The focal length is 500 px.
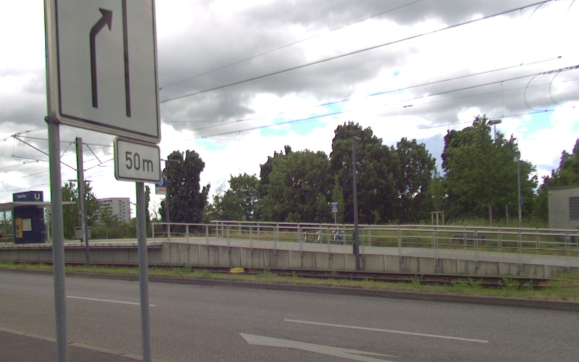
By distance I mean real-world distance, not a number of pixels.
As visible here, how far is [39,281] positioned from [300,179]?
111ft

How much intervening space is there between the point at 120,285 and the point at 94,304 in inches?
152

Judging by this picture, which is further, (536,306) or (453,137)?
(453,137)

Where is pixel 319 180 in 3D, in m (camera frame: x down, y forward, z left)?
(0.02, 45.72, -2.56)

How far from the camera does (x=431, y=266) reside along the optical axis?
17.0 m

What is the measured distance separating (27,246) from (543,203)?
35.2 meters

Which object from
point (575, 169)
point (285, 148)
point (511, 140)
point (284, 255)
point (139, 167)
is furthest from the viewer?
point (285, 148)

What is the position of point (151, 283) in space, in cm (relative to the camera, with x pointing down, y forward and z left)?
(286, 1391, 398)

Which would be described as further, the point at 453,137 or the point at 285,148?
the point at 285,148

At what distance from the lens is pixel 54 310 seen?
9.26 meters

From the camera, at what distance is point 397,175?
46.0 metres

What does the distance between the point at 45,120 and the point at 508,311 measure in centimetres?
812

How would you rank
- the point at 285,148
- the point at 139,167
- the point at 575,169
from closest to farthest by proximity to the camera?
the point at 139,167 → the point at 575,169 → the point at 285,148

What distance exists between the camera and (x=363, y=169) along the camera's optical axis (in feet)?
144

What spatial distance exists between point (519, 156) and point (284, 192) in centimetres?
1831

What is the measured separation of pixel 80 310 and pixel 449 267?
11.9 meters

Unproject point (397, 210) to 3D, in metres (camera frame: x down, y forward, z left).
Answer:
(2.73, 48.05, -9.97)

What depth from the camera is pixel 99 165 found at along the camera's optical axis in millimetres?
31238

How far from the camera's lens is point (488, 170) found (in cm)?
3230

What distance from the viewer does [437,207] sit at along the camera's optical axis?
36708 mm

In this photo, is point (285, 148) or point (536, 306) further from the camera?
point (285, 148)

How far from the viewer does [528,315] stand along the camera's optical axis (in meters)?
8.48

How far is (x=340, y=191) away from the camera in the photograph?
4551cm
